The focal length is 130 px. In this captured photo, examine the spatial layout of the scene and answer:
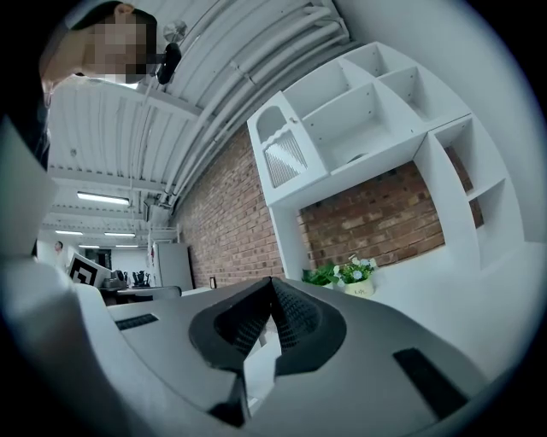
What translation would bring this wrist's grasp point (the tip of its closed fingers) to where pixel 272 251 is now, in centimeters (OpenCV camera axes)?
(0.0, 21.0, 84.7)

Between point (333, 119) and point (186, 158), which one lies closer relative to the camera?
point (333, 119)

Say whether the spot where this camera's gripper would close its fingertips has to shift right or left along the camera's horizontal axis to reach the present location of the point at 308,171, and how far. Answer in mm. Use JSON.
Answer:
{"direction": "right", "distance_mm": 143}

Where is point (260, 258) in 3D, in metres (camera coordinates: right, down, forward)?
(-0.105, 0.341, 1.023)

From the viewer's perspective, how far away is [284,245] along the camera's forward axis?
567 mm

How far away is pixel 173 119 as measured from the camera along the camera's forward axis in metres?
1.239

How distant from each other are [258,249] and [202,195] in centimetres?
139.6

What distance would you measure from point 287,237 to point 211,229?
127.4 centimetres

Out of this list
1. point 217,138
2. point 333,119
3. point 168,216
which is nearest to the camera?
point 333,119

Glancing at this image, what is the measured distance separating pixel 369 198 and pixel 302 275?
0.533 meters

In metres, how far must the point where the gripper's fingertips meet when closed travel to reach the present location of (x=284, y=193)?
0.460

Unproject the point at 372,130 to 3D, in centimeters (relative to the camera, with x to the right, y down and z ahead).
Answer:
(53.5, -46.8, 51.8)

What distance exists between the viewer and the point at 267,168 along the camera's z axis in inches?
23.93

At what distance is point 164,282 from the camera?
4.871 feet

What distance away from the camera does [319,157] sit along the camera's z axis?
44.9 cm

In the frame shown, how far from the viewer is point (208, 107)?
1.017m

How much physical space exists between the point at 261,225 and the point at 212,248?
0.895 meters

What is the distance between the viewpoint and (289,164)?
0.540 m

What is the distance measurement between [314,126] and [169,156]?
2.432 m

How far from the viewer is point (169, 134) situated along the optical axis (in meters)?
1.420

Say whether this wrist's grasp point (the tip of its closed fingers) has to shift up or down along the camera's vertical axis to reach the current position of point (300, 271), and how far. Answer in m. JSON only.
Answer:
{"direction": "down", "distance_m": 0.216}

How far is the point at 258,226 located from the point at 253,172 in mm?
498

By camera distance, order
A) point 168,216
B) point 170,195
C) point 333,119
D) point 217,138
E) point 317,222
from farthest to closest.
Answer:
point 168,216 → point 170,195 → point 217,138 → point 317,222 → point 333,119

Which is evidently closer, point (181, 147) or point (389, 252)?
point (389, 252)

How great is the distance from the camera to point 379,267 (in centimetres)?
52.7

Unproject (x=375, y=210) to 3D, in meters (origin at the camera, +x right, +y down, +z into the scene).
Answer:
(0.531, -0.032, 0.567)

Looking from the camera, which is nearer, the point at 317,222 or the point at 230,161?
the point at 317,222
